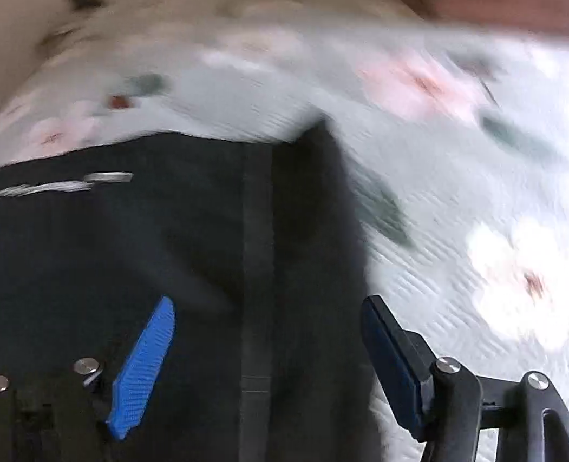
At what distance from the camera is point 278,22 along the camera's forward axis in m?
0.670

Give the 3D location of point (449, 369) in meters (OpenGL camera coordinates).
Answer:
(0.042, -0.036, -0.073)

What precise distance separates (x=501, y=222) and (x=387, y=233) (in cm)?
14.0

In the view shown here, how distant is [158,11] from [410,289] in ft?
3.598

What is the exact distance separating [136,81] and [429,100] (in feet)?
1.750

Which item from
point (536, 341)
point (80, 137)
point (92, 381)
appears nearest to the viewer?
point (92, 381)

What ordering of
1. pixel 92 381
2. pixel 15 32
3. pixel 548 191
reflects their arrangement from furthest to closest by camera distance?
pixel 15 32
pixel 548 191
pixel 92 381

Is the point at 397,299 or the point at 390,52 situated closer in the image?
the point at 397,299

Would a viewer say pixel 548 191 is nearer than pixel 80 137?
Yes

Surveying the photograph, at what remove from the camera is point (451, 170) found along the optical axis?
36.5cm

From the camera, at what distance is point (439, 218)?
0.327 meters

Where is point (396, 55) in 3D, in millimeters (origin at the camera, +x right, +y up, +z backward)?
(214, 325, -540)

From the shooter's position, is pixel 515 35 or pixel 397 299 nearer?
pixel 397 299

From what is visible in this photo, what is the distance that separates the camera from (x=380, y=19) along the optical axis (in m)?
0.658

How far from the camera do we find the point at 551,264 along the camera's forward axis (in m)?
0.278

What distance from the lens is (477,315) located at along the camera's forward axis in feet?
0.875

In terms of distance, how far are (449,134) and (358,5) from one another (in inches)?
22.37

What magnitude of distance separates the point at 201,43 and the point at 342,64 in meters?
0.332

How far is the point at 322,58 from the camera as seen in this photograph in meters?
0.541

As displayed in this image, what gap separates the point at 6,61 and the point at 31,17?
367mm

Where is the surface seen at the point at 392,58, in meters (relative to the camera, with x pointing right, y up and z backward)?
(0.203, 0.312, -0.531)

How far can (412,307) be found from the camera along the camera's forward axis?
27.9cm

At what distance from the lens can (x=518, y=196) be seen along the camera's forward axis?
1.096 feet
